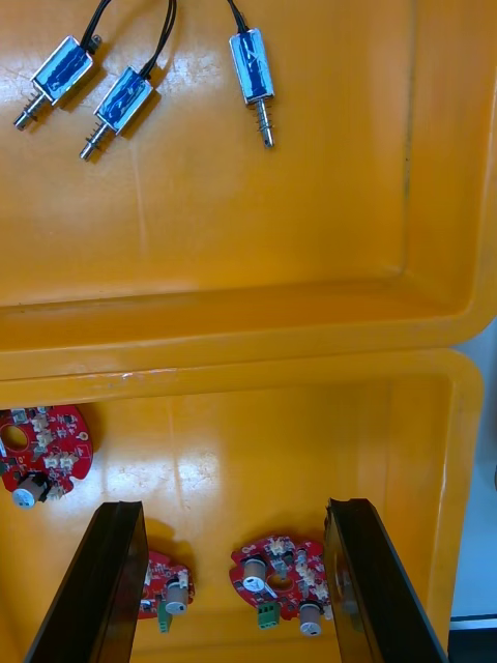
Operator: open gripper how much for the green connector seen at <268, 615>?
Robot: About 0.016 metres.
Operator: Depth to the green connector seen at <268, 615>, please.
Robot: About 0.305 metres.
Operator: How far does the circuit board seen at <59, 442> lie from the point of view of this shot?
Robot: About 0.251 metres.
